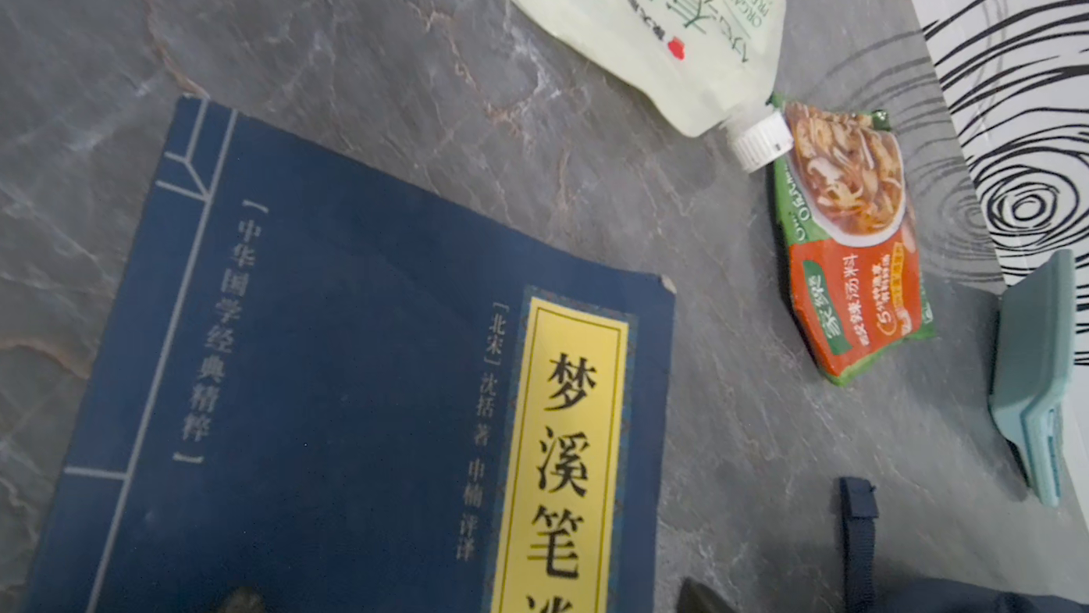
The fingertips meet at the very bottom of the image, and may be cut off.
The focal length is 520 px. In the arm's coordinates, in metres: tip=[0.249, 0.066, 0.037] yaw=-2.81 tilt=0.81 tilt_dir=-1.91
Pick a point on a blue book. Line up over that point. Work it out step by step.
Blue book: at (370, 433)
Going straight down, the gripper lands at: (402, 569)
Error right in the picture ~ -0.007 m
Error up in the picture ~ 0.028 m
Picture right, in the arm's axes = (cos(yaw), sin(yaw)) = (cos(-2.81), sin(-2.81)) = (-0.946, -0.326)
Picture up, in the arm's axes = (-sin(yaw), cos(yaw)) = (0.326, -0.946)
Move = error right * picture right + error up * picture up = -0.007 * (-0.946, -0.326) + 0.028 * (0.326, -0.946) = (0.016, -0.024) m
New position = tip + move = (0.249, 0.066) + (0.016, -0.024) = (0.265, 0.042) m
Distance to move = sqrt(0.016**2 + (-0.024)**2) = 0.029 m
Lined up before moving (within 0.02 m)? 0.029 >= 0.02, so no
